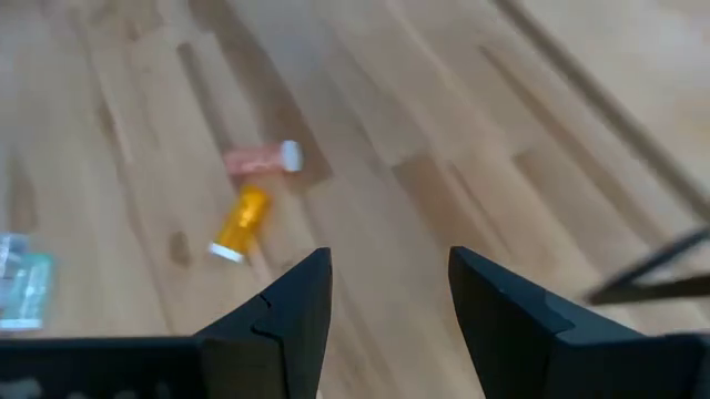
- Distance between end-effector fingertips and the orange bottle? Report lengths in inches. Number only.
= 8.4
